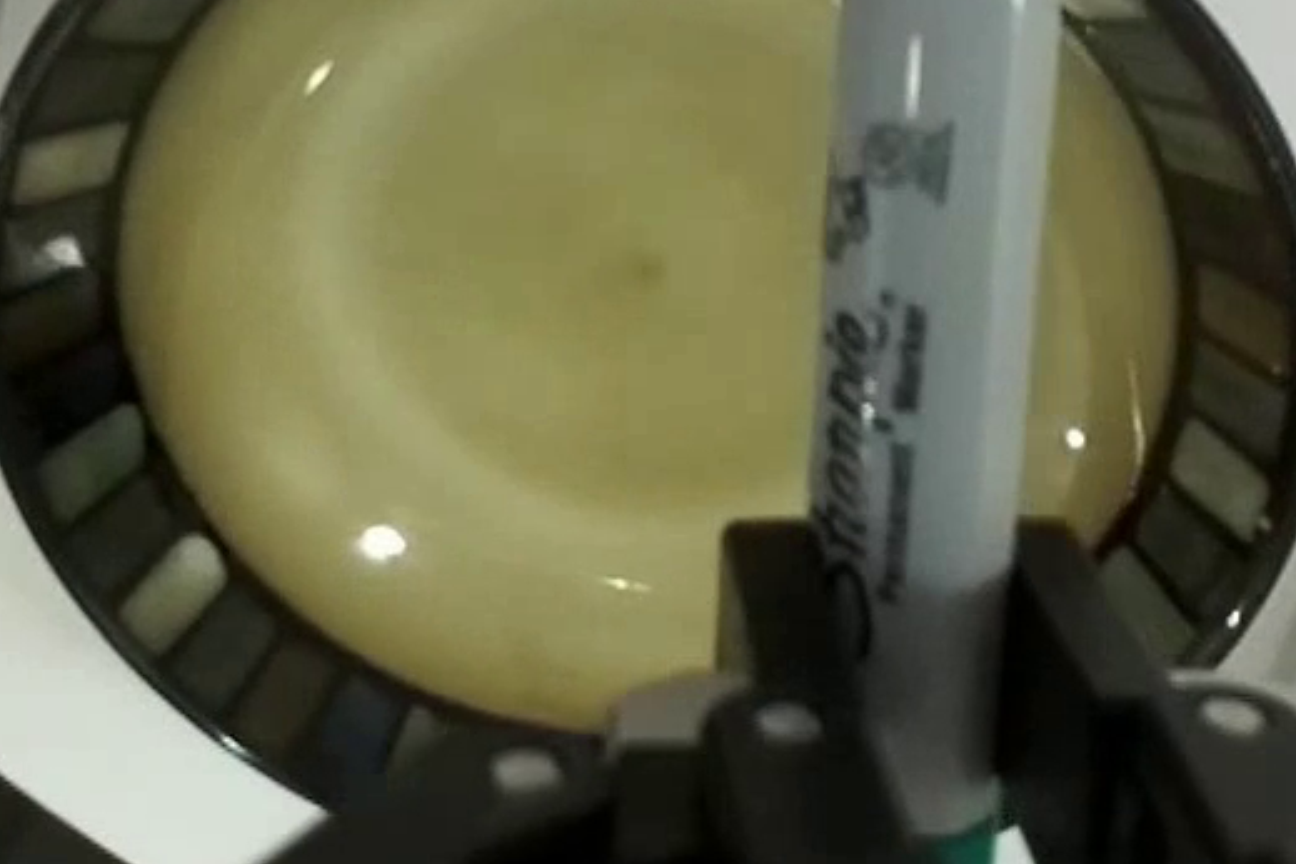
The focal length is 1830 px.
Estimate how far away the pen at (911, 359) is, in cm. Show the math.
True size: about 1.7 cm
Opposite edges: (822, 353), (1029, 368)
Apparent size = sqrt((1029 - 822)^2 + (368 - 353)^2) = 208 px
Depth = focal length * true size / apparent size = 1830 * 1.7 / 208 = 15.0 cm
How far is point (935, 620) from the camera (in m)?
0.153
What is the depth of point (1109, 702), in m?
0.131
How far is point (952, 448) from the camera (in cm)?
14.9
